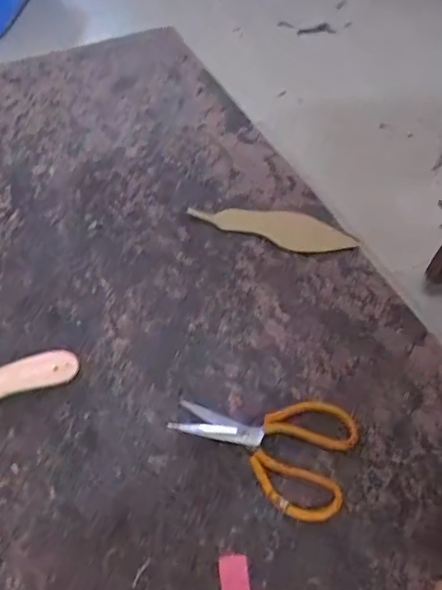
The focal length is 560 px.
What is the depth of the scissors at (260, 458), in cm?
64.5
